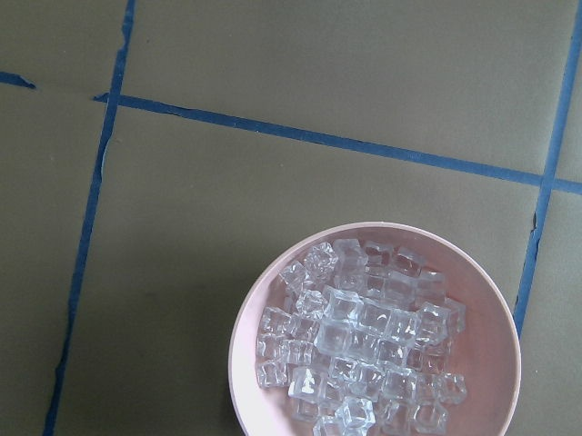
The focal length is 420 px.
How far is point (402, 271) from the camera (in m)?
0.34
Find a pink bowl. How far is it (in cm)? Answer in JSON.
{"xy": [486, 356], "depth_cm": 32.0}
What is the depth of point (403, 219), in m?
0.39
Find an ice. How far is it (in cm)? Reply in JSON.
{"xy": [271, 371], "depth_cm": 34.0}
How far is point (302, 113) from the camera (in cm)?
38.5
